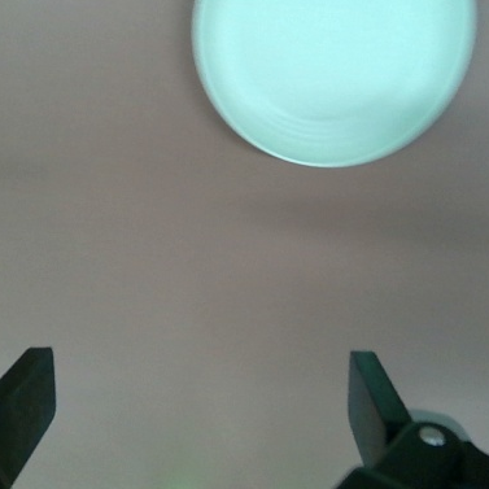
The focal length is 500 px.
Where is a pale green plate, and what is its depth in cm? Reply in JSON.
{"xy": [335, 12], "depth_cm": 42.6}
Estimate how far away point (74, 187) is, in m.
0.486
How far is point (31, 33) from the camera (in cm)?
43.6
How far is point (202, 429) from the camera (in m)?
0.589
